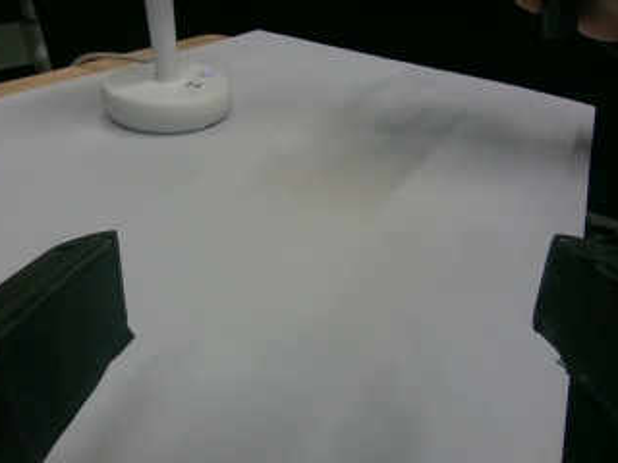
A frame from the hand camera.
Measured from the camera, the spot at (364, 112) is 43.8 cm away.
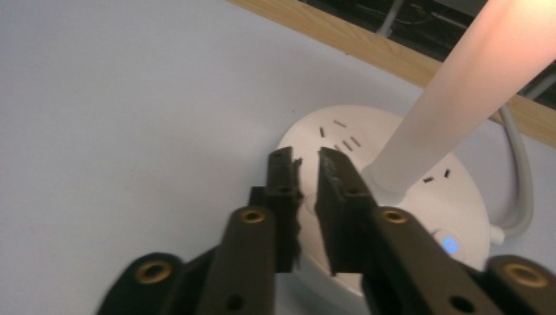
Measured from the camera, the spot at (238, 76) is 21.7 cm away.
